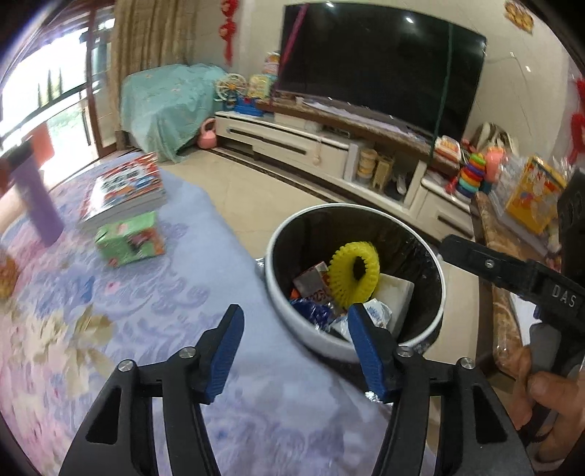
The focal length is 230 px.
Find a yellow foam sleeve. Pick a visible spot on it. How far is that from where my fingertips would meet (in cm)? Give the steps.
Where the fingertips would meet: at (295, 309), depth ≈ 13.1 cm
Yellow foam sleeve: at (348, 290), depth ≈ 27.3 cm
Ahead = object depth - fingertip depth = 27.3 - 13.1 = 14.2 cm
Right of the fingertips ≈ 6.5 cm
Down from the fingertips ≈ 1.4 cm
Distance = √(ahead² + right² + down²) = √(14.2² + 6.5² + 1.4²) = 15.7 cm
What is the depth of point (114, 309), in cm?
17.0
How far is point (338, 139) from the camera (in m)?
1.078
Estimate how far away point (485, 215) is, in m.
0.482
